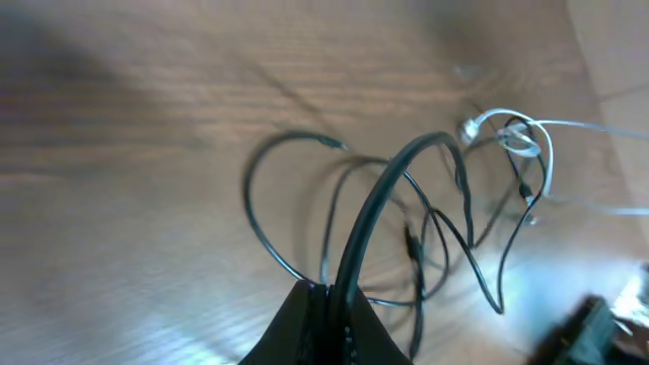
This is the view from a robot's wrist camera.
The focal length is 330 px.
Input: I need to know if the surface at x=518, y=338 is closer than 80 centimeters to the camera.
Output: yes
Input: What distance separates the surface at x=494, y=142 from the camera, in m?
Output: The surface at x=494, y=142 sits about 0.508 meters away.
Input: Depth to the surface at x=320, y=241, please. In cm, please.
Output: 31.3 centimeters, roughly.
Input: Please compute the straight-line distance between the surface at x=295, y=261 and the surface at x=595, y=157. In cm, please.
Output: About 76.1 centimeters apart.
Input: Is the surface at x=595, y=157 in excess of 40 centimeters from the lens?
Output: yes
